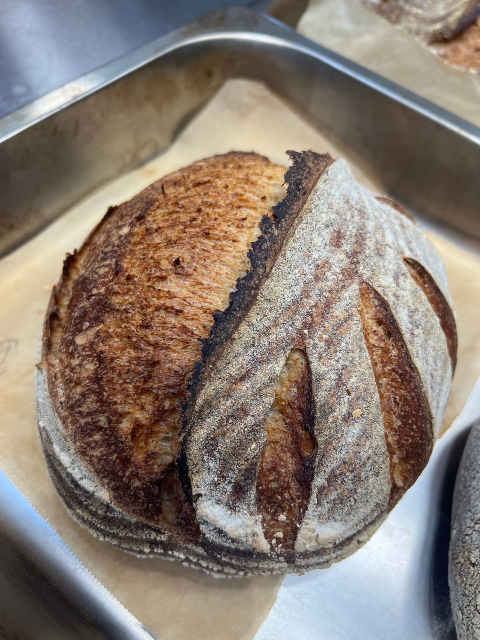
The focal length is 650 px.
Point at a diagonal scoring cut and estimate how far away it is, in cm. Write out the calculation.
Pixel: (397, 393)
Edges: (366, 282), (412, 484)
Apparent span = √((412 - 366)² + (484 - 282)²) = 207 px
True span ≈ 9.5 cm
Depth = focal length × true span / apparent span = 650 × 9.5 / 207 = 29.8 cm
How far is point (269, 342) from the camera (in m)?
0.276
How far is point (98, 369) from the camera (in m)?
0.288
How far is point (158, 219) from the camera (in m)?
0.311
